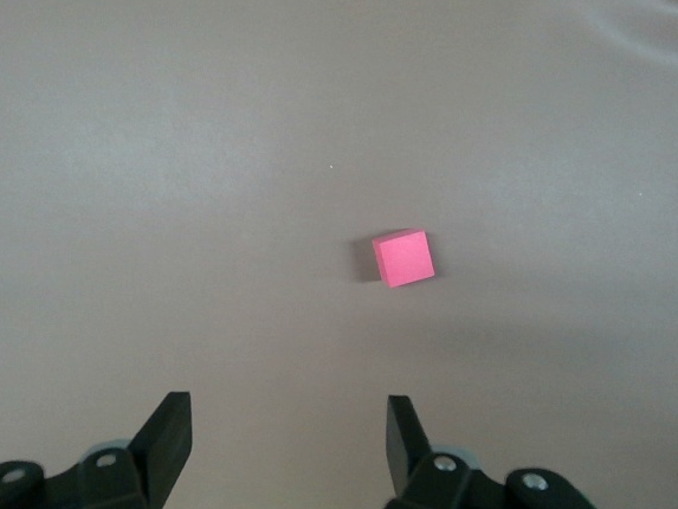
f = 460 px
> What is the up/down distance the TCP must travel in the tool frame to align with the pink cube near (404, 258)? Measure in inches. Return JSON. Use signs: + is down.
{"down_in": -0.9}
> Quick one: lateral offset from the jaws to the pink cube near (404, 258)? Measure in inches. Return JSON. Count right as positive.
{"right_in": 4.7}
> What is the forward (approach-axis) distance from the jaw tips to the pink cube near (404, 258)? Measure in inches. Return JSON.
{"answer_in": 16.5}
